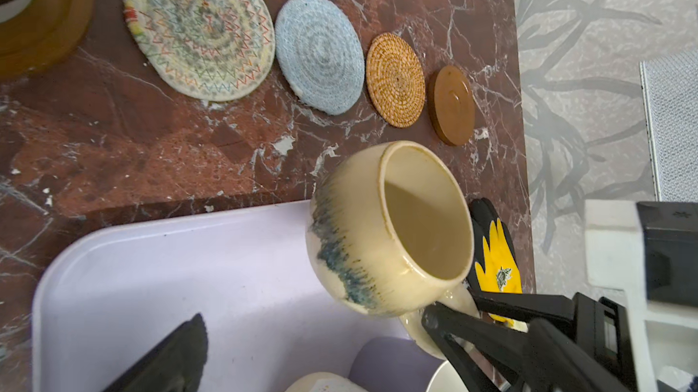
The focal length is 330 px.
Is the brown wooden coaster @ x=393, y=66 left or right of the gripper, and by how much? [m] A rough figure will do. I'd say 0.04 m to the right.
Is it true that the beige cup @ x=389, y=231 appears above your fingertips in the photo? Yes.
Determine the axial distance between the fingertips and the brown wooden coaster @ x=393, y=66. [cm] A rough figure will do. Roughly 33 cm ahead of the tips.
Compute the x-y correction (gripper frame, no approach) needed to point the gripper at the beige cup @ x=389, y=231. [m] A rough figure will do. Move 0.01 m to the right and 0.02 m down.
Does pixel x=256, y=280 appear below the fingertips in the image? No.
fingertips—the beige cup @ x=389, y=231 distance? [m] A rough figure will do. 0.08 m, roughly.
